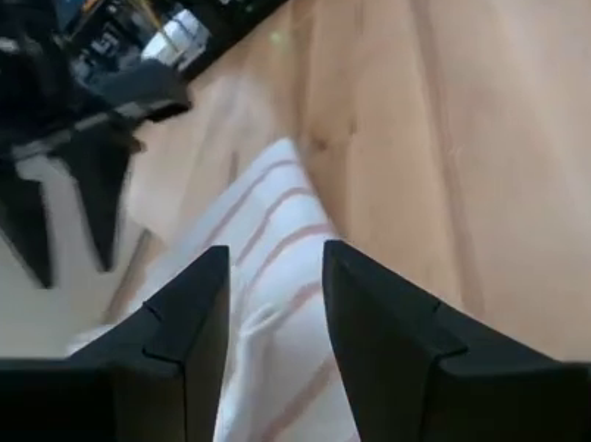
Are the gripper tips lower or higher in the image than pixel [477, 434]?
Higher.
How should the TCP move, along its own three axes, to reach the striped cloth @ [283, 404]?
0.9 centimetres to the right / 10.5 centimetres down / 6.4 centimetres forward.
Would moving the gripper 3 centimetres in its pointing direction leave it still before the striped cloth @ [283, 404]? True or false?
True.
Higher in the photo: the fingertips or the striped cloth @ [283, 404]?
The fingertips.
